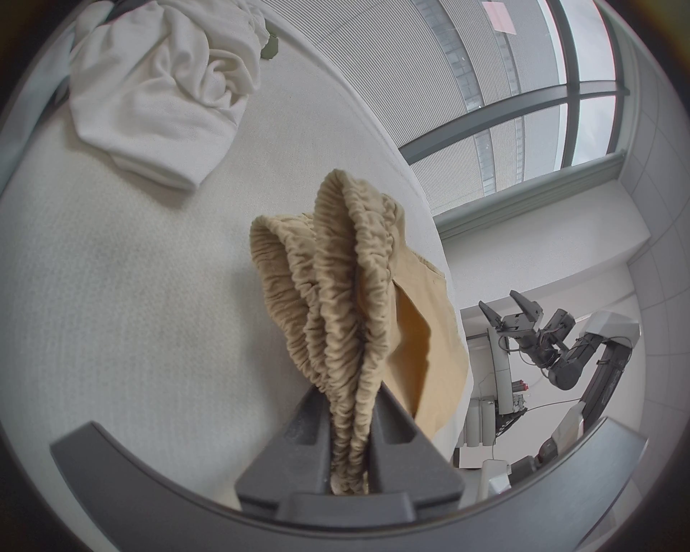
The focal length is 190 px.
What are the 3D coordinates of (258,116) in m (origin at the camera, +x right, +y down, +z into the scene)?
(-0.065, -0.122, 0.106)

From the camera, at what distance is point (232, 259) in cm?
7.5

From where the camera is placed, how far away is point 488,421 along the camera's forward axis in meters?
1.40

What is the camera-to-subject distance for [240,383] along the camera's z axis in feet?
0.20

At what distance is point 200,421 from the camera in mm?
45

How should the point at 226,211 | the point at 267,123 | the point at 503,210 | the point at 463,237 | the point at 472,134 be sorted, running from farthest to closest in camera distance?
the point at 463,237 → the point at 503,210 → the point at 472,134 → the point at 267,123 → the point at 226,211

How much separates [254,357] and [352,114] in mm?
459

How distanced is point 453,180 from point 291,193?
1.70 m

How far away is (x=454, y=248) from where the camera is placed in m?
1.80

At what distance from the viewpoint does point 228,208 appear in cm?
7.9

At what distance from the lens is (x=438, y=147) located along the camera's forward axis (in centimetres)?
103.2

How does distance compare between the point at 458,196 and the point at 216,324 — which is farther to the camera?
the point at 458,196

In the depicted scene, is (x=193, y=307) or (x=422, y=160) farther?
(x=422, y=160)

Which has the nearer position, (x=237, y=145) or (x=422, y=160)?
(x=237, y=145)

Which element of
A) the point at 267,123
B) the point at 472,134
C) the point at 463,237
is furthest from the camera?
the point at 463,237

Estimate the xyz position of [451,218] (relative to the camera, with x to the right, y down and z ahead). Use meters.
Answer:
(0.989, -0.535, 1.535)

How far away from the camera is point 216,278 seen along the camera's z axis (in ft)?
0.22

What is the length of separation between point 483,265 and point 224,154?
6.914 feet

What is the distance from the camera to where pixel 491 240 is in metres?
1.58

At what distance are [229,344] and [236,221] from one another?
0.06 meters

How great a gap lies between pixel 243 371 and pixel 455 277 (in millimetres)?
2071

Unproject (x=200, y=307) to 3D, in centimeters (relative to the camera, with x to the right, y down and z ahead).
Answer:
(-5.4, 1.2, 5.9)

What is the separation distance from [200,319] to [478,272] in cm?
209.5
